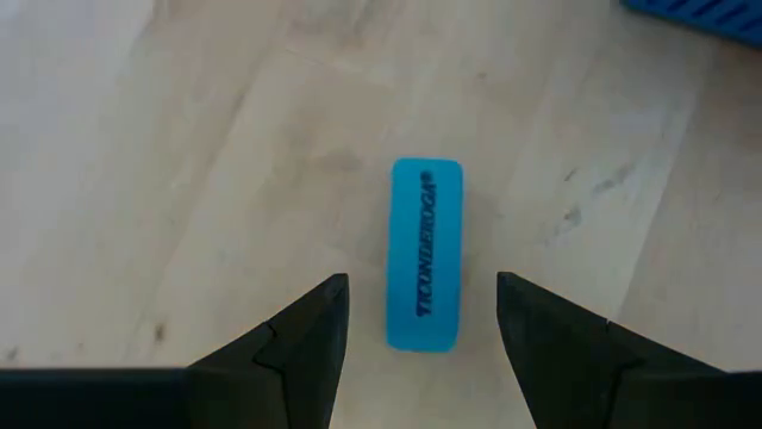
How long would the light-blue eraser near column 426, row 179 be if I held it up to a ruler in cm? about 5.5 cm
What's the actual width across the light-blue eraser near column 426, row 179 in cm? about 2.0 cm
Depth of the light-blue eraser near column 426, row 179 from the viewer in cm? about 11.3 cm
